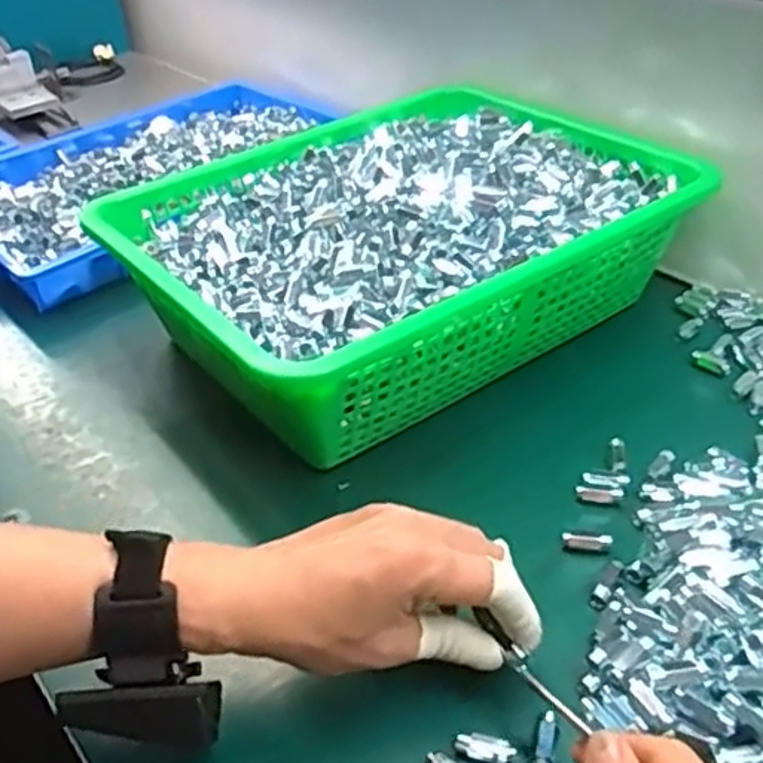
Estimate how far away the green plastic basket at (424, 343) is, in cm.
65.9
